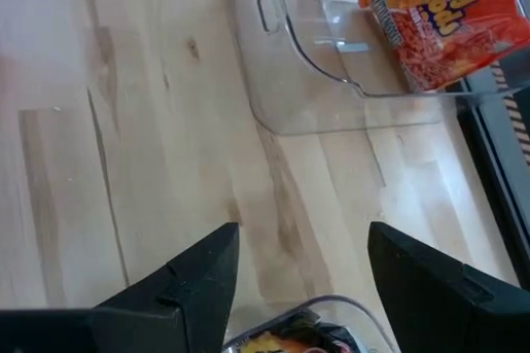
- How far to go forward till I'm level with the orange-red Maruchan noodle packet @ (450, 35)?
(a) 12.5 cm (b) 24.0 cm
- b
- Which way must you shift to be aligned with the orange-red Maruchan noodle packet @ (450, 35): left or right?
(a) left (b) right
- b
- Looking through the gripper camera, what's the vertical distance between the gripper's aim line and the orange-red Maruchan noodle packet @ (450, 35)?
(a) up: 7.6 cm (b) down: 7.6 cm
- a
